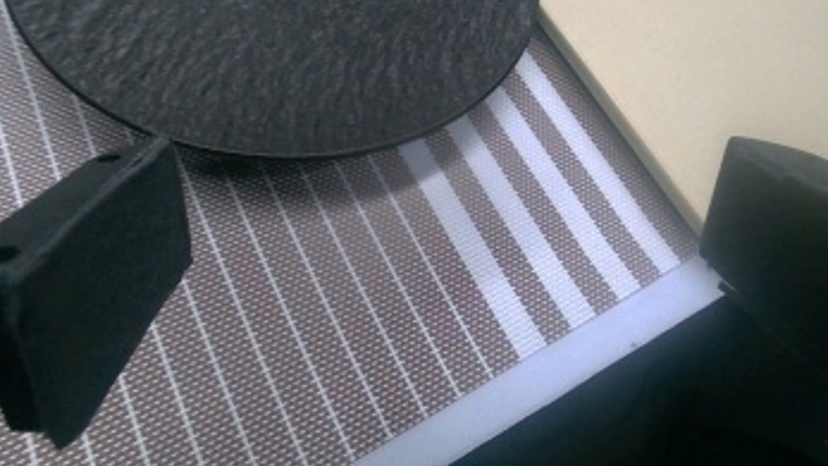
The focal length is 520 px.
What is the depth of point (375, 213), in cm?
18.9
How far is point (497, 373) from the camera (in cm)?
17.2
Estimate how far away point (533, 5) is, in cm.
21.6
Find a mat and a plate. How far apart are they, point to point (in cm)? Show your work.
Mat: at (382, 309), depth ~ 17.4 cm
Plate: at (266, 25), depth ~ 20.0 cm
Gap in the image plane ~ 11.4 cm
Depth gap = 20.0 - 17.4 = 2.6 cm
Total distance = sqrt(gap in the image plane**2 + depth gap**2) = sqrt(11.4**2 + 2.6**2) = 11.7 cm
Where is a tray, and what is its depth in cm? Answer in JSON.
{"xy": [740, 25], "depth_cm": 25.8}
